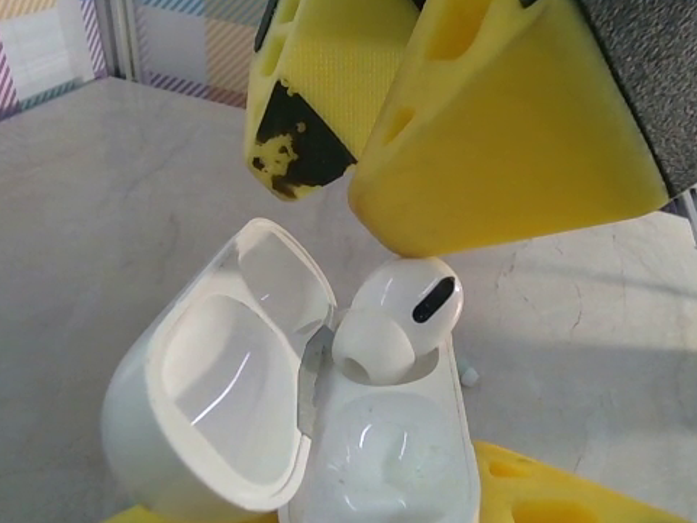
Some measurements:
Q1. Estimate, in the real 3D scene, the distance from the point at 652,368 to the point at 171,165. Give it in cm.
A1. 45.6 cm

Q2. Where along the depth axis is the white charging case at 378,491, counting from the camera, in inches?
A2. 2.3 in

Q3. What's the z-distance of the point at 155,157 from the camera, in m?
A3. 0.573 m

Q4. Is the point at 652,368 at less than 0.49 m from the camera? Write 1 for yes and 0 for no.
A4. 1

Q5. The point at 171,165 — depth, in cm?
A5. 56.2 cm

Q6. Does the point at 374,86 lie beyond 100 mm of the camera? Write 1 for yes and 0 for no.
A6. 1

